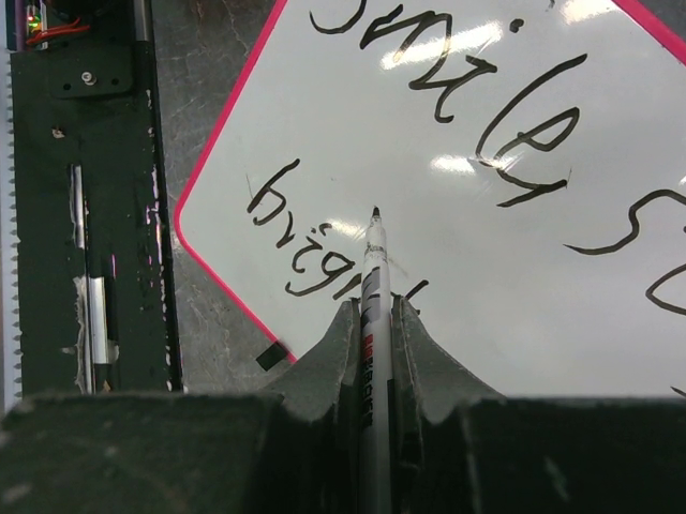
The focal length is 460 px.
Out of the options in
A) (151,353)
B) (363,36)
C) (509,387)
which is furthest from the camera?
(151,353)

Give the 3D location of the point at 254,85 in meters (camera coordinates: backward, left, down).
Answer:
(-0.288, 0.053, -0.105)

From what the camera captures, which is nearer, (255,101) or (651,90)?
(651,90)

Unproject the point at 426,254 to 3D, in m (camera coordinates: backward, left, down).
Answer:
(-0.268, -0.049, -0.002)

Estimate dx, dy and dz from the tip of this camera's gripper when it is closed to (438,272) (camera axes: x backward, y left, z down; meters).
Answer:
(-0.119, -0.044, -0.008)

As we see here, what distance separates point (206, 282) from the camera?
0.391m

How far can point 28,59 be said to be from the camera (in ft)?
1.394

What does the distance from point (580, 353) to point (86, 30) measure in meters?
0.468

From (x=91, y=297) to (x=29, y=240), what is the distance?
0.231ft

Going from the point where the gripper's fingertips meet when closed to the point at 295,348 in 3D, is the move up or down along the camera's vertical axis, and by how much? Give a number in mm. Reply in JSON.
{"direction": "down", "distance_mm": 50}

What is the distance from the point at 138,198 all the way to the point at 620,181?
360 millimetres

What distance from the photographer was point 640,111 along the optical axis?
0.192 metres

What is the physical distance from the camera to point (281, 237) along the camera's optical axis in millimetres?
318

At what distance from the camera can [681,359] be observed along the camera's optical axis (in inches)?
8.42

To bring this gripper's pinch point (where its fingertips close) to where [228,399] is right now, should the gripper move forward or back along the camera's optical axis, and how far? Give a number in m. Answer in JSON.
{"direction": "back", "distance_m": 0.114}

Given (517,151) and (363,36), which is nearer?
(517,151)

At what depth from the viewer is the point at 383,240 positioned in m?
0.178

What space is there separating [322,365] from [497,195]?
0.580ft

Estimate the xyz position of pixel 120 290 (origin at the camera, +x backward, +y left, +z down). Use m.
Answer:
(-0.394, 0.180, 0.028)

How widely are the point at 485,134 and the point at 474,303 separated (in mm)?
95

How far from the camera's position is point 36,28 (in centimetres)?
43.2

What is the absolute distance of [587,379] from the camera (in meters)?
0.241

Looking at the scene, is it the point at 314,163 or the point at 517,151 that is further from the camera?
the point at 314,163

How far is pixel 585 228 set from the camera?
0.219 m

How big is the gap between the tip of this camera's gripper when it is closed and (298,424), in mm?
110

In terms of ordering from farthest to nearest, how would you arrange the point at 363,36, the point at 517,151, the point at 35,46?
the point at 35,46
the point at 363,36
the point at 517,151

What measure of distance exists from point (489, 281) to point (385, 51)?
13.6 cm
